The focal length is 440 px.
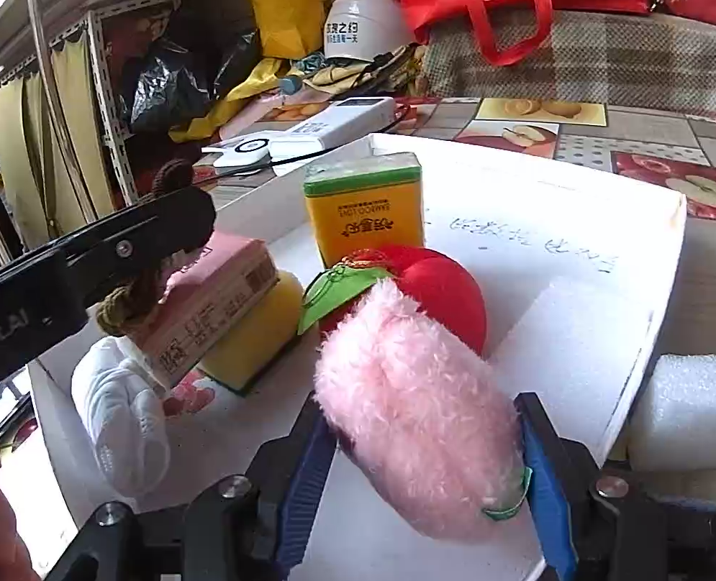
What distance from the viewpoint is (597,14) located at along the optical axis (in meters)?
0.482

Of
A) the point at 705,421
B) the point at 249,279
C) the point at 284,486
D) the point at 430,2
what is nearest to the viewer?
the point at 284,486

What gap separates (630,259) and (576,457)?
7.54 inches

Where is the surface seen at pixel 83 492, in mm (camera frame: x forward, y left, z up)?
(136, 110, -77)

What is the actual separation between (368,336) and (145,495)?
13.4 cm

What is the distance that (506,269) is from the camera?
9.46 inches

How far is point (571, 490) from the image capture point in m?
0.070

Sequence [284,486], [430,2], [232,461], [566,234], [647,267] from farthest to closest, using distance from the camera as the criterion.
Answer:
1. [430,2]
2. [566,234]
3. [647,267]
4. [232,461]
5. [284,486]

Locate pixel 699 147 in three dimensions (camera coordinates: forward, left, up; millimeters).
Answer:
(345, -351, 154)

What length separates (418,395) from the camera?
9.6 centimetres

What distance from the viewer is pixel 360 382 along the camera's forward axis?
0.101 metres

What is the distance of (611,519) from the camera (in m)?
0.061

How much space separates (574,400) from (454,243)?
135 millimetres

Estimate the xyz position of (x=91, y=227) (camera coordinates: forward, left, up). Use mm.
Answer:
(114, 80, 18)

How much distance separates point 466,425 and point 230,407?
0.134 metres

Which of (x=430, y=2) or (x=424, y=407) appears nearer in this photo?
(x=424, y=407)

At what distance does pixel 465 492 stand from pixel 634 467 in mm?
91

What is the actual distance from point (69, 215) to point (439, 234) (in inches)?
53.88

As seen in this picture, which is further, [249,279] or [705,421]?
[249,279]

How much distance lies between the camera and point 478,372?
102mm

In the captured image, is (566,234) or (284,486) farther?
(566,234)

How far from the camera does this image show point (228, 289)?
0.605 feet

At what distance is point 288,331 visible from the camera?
8.48 inches
